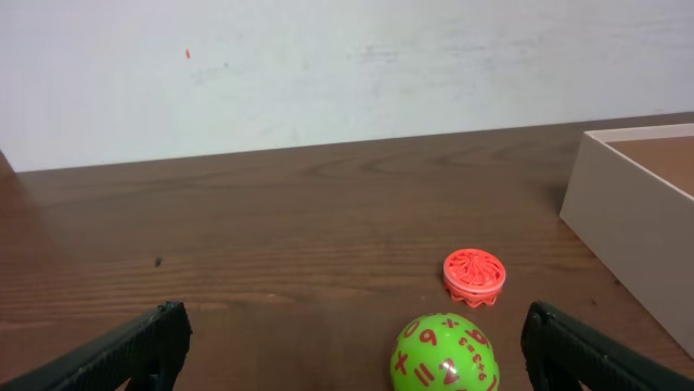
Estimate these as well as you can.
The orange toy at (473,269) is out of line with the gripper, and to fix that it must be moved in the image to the left.
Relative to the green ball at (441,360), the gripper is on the left.
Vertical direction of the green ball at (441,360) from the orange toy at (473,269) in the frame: down
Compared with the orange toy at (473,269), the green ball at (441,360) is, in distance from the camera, closer.
